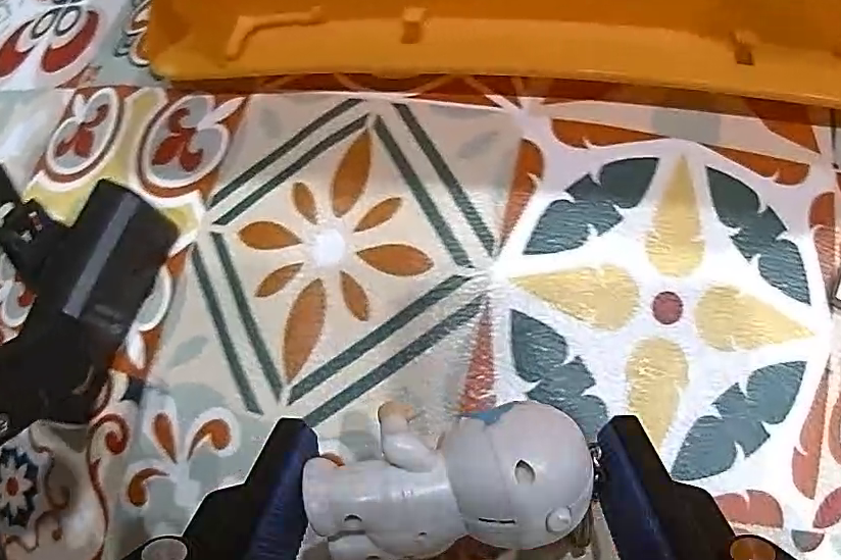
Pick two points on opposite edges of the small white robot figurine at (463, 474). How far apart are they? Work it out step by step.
Actual span ≈ 4.9 cm
Opposite edges: (303, 498), (591, 456)
Span in pixels = sqrt((591 - 303)^2 + (498 - 456)^2) = 291 px
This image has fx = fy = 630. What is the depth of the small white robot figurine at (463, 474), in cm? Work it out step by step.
Distance = focal length * actual span / span in pixels = 630 * 4.9 / 291 = 10.6 cm
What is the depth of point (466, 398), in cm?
15.2
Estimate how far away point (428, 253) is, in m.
0.167
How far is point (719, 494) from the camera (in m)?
0.135
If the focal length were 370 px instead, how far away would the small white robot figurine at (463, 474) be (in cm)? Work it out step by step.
Distance = focal length * actual span / span in pixels = 370 * 4.9 / 291 = 6.2 cm
